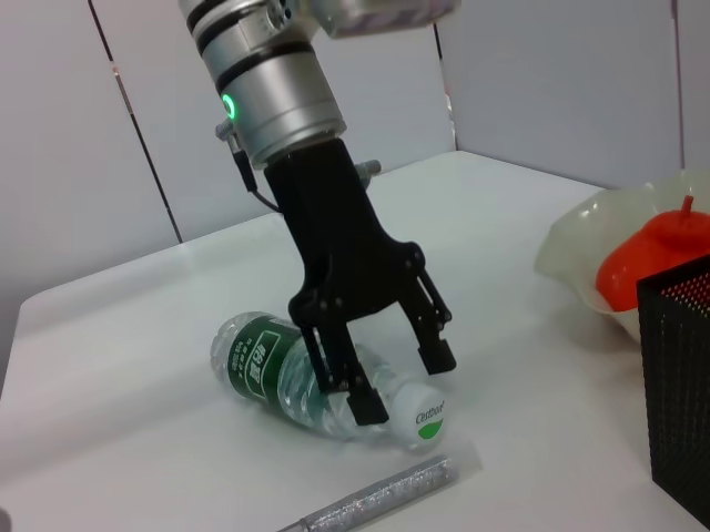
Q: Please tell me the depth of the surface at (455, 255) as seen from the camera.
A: Approx. 626 millimetres
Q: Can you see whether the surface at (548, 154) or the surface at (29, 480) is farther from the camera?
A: The surface at (548, 154)
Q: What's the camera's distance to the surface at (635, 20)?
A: Approx. 579 millimetres
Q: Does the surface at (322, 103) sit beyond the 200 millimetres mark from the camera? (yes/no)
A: Yes
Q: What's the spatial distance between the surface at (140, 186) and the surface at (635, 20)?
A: Approx. 578 millimetres
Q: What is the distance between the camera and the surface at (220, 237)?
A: Approx. 838 millimetres
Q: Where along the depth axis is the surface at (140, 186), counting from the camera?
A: Approx. 834 millimetres
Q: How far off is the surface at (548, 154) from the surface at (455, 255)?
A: Approx. 217 millimetres
